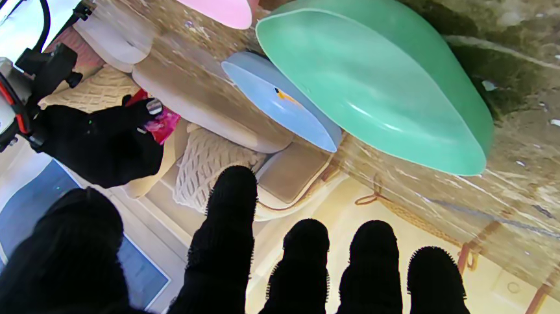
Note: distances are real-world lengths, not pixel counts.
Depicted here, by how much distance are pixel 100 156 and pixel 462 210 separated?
0.36 metres

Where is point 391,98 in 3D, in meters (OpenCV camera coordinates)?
(0.068, -0.036, 0.225)

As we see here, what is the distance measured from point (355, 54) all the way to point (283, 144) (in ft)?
1.66

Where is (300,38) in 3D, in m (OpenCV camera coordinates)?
(0.011, -0.070, 0.212)

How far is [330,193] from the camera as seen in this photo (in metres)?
0.66

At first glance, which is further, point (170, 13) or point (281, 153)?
point (281, 153)

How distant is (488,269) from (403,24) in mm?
519

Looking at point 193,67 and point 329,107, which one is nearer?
point 329,107

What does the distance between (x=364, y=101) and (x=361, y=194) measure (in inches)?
15.94

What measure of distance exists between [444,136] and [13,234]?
93.4 cm

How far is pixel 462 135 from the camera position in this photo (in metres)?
0.20

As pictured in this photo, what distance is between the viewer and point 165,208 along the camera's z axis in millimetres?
734

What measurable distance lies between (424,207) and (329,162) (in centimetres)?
23.4

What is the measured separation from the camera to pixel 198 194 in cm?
70.6

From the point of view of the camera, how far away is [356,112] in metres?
0.26

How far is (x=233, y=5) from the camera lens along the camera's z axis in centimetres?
21.8

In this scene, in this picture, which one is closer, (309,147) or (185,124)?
(309,147)

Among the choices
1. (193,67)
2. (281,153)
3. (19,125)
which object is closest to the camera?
(19,125)

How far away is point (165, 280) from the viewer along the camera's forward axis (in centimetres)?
67.5

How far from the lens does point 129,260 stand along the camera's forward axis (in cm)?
70.1

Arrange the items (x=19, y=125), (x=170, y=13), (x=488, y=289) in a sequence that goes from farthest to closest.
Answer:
(x=488, y=289) → (x=170, y=13) → (x=19, y=125)

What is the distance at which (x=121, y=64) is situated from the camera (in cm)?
85.4

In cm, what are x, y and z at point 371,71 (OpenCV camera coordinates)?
(5.2, -4.9, 21.1)
